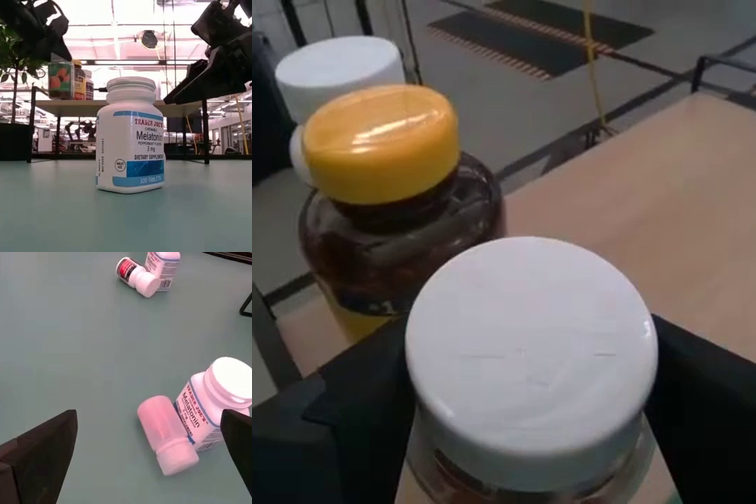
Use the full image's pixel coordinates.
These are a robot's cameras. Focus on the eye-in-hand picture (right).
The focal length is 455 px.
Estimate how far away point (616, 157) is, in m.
0.34
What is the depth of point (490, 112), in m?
2.41
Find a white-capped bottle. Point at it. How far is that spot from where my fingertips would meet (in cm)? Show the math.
Where the fingertips would meet: at (527, 335), depth ≈ 11.0 cm
White-capped bottle: at (531, 351), depth ≈ 8.2 cm
Ahead = object depth - fingertip depth = 8.2 - 11.0 = -2.8 cm
Right of the fingertips ≈ -0.2 cm
Down from the fingertips ≈ -0.2 cm
Distance = sqrt(ahead^2 + right^2 + down^2) = sqrt((-2.8)^2 + (-0.2)^2 + (-0.2)^2) = 2.8 cm
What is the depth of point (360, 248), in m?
0.14
